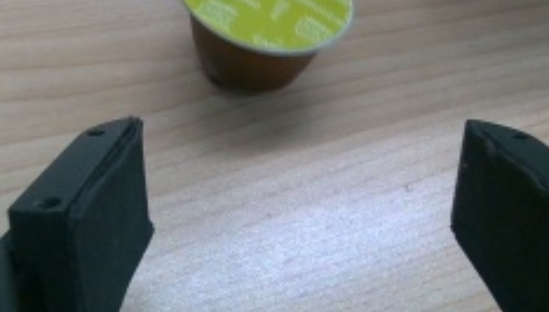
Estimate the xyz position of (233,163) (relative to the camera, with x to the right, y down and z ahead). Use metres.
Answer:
(-0.013, 0.002, 0.158)

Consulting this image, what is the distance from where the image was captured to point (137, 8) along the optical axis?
0.185 meters

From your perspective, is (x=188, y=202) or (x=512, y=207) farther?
(x=188, y=202)

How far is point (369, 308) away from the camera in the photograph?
0.465ft

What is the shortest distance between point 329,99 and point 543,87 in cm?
9.8

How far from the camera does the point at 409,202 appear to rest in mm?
165

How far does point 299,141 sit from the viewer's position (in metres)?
0.168

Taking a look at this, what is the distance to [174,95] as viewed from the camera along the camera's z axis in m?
0.167

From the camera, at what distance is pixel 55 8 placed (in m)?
0.176

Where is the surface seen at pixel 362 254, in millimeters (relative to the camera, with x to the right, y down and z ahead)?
(26, 29, 151)

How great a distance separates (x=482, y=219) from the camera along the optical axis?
98mm

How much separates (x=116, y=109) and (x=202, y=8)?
0.044m

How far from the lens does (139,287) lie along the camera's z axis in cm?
13.1

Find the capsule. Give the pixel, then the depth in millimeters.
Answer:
[263, 10], 144 millimeters

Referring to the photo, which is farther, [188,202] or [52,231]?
[188,202]

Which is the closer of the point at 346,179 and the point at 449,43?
the point at 346,179

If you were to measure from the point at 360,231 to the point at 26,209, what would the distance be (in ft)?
0.344
